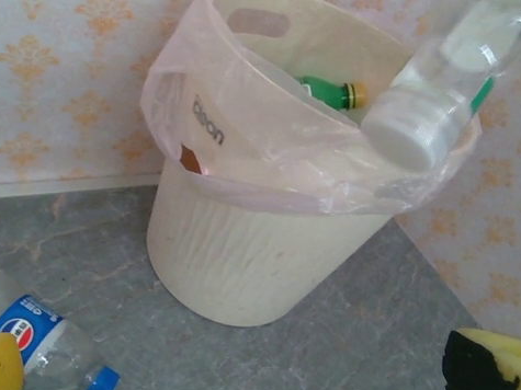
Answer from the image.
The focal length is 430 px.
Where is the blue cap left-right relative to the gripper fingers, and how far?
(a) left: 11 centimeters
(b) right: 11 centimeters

a

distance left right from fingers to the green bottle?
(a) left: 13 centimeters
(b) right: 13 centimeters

b

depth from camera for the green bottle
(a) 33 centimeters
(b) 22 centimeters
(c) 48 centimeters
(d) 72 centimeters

c

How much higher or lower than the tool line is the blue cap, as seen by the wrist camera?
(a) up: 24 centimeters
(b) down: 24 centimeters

b

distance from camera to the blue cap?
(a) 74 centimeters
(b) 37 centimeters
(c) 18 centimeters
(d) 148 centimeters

b

